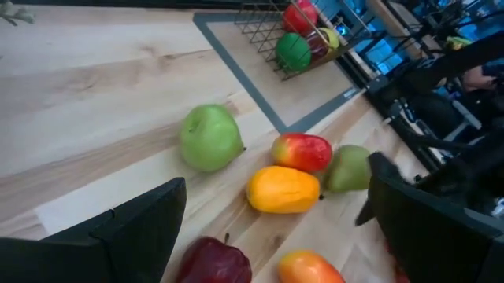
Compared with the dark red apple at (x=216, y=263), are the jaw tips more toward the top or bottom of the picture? The jaw tips are nearer the top of the picture than the dark red apple at (x=216, y=263).
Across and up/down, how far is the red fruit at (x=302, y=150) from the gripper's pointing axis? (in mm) Shift 54 mm to the right and 73 mm down.
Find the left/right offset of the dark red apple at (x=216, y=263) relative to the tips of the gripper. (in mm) Best guess: 41 mm to the left.
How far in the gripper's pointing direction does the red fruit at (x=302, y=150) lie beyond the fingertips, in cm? 23.2 cm in the pointing direction.
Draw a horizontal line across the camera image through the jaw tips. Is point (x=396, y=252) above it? No.
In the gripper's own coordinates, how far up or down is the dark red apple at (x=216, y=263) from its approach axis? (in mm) Move 107 mm down.
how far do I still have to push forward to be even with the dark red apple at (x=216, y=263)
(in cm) 6.4 cm.
